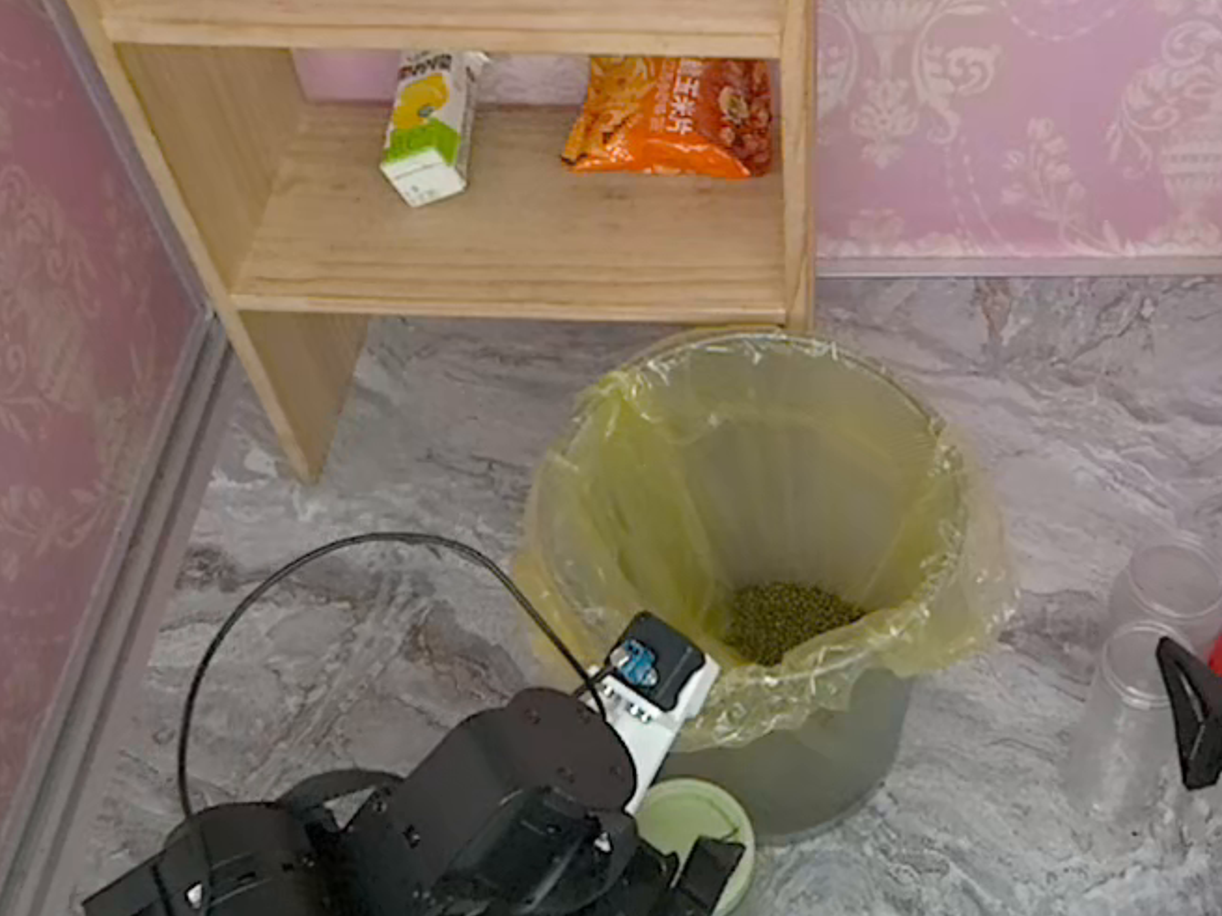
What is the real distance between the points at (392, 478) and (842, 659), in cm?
53.5
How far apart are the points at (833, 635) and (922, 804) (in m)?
0.27
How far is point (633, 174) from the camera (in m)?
0.98
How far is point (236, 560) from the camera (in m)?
1.05
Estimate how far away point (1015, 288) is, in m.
1.22
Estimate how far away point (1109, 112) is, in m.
1.13
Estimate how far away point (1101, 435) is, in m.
1.11
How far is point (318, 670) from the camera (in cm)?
98.6
